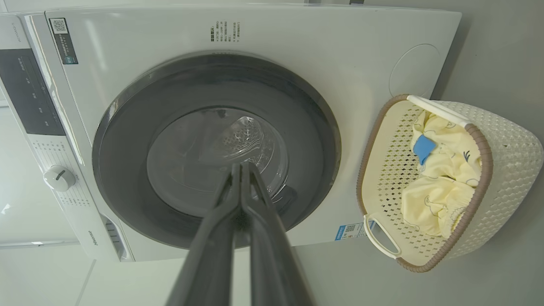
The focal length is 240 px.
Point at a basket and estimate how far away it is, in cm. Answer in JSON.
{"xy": [509, 159], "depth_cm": 29.8}
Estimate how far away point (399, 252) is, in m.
0.44
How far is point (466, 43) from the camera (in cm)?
42.8
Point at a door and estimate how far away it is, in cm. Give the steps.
Pixel: (127, 135)
Endpoints: (93, 170), (336, 124)
Size in pixels = sqrt((336 - 93)**2 + (170 - 124)**2) = 247 px
True size ~ 43.6 cm
Depth = focal length * true size / size in pixels = 240 * 43.6 / 247 = 42.4 cm
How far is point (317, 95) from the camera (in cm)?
39.5
